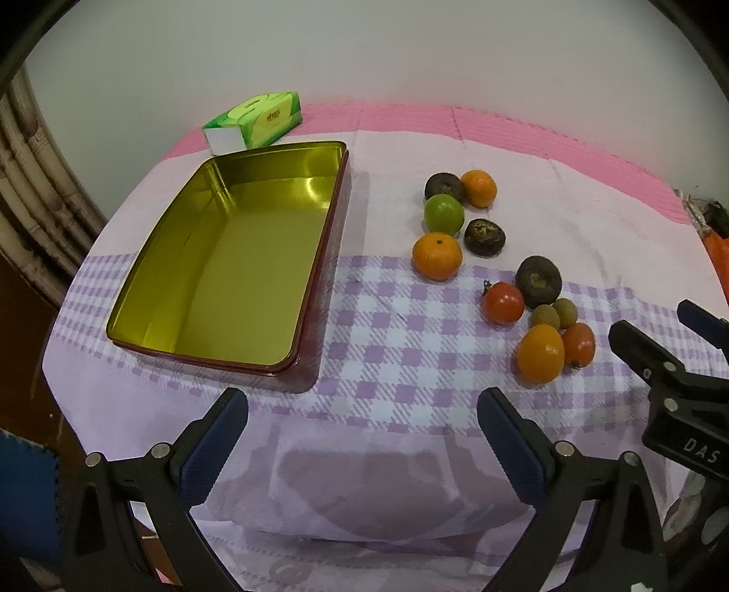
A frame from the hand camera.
range the spot at (x=406, y=308) to the spot at (x=280, y=90) (centimeters): 51.4
spatial distance the spot at (x=450, y=528) to the spot at (x=458, y=435) (centimeters): 6.4
deeper of the spot at (x=450, y=528) and the spot at (x=551, y=218): spot at (x=551, y=218)
the spot at (x=398, y=525) depth from viewpoint (centimeters): 13.3
sensor-to-spot at (x=458, y=435) distance (centimeters): 16.0
farther item, the spot at (x=280, y=90) vs the spot at (x=319, y=487): spot at (x=280, y=90)
range the spot at (x=551, y=218) to the spot at (x=398, y=525) (centimeters): 32.4
